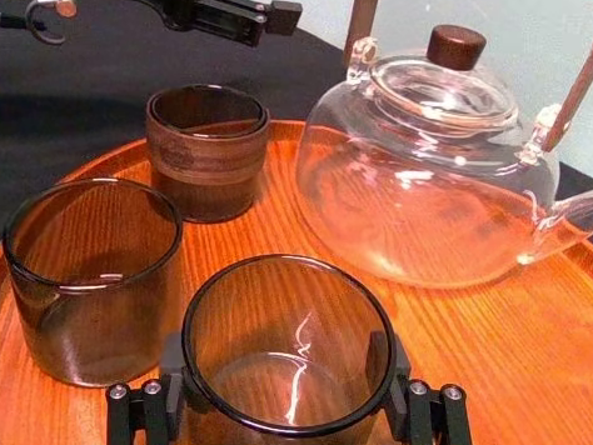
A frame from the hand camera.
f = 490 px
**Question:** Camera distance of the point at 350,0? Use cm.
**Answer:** I'd estimate 57.3 centimetres.

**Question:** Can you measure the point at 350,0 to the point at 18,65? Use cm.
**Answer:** ~37.0 centimetres

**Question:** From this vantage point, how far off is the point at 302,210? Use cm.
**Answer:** I'd say 29.2 centimetres.

